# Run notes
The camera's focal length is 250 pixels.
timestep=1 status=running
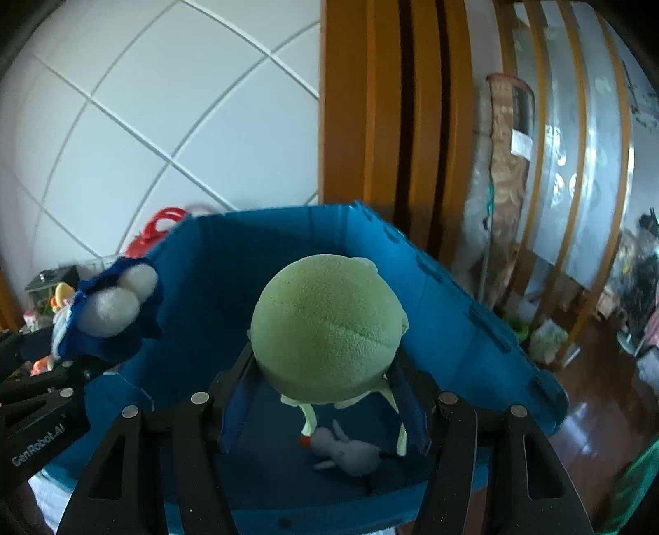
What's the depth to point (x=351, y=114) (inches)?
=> 22.1 inches
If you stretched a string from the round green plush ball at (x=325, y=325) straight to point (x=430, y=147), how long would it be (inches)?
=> 28.9 inches
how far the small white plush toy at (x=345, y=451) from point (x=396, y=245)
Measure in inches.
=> 12.6 inches
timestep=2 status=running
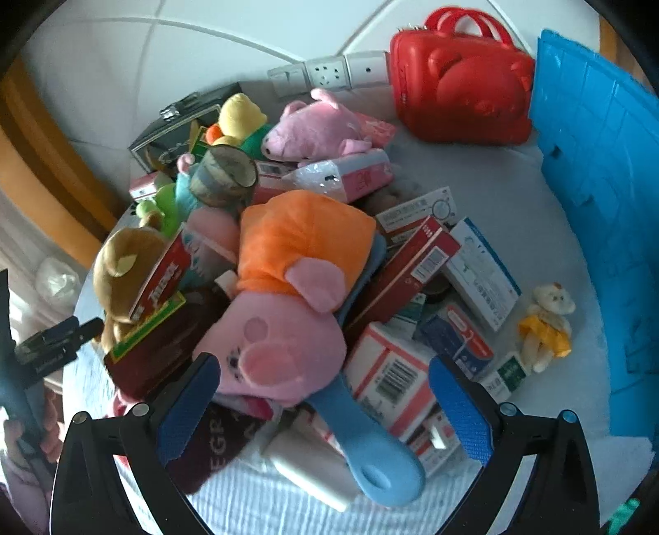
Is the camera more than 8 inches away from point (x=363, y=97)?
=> yes
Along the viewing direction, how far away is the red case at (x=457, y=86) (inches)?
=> 11.1 inches
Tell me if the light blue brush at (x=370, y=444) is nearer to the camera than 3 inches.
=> no
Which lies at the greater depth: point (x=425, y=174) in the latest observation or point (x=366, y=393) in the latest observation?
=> point (x=425, y=174) in the latest observation
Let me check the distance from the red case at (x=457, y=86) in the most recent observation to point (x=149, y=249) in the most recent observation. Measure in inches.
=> 19.1 inches
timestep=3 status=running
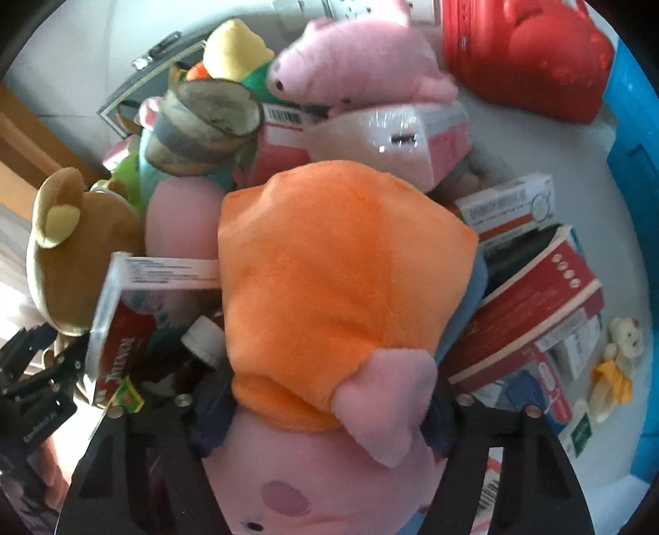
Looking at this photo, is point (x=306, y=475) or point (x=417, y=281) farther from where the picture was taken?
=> point (x=417, y=281)
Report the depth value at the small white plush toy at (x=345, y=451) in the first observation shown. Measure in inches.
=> 12.4 inches
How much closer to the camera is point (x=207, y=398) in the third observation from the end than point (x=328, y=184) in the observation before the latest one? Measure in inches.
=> 6.8 inches
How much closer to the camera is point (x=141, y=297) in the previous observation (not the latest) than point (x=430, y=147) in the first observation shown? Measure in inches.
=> 17.3 inches
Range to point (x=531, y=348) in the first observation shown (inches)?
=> 32.8 inches
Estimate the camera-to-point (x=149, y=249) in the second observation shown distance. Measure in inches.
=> 7.8 inches
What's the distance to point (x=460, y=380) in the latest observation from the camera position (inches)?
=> 4.6 inches
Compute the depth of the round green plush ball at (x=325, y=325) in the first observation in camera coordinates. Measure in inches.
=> 3.6 inches
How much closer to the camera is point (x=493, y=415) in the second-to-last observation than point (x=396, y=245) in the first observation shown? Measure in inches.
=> 12.3 inches
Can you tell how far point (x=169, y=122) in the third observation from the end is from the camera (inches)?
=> 20.3 inches
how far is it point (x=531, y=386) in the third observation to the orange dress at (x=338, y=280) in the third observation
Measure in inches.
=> 6.8 inches
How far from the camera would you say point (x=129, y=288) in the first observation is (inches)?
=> 3.5 inches
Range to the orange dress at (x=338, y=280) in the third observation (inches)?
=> 3.1 inches
